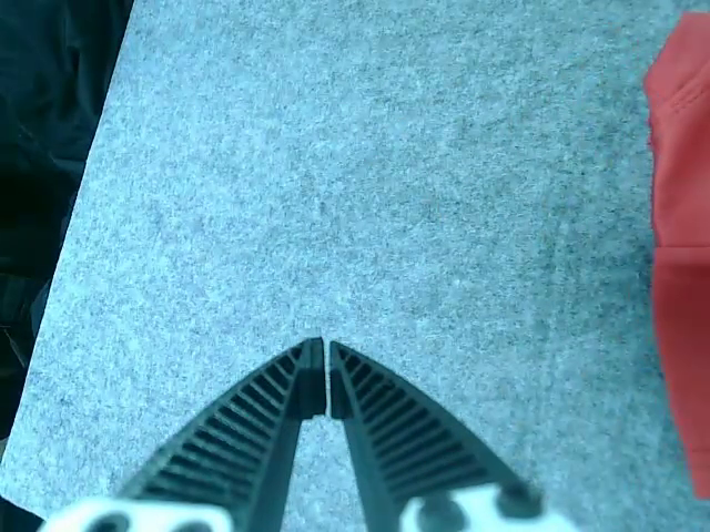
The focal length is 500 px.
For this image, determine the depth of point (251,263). approximately 32.4 cm
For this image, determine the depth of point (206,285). approximately 33.6 cm
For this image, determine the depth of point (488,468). approximately 8.5 cm
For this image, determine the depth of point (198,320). approximately 33.3 cm
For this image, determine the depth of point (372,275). approximately 28.4 cm
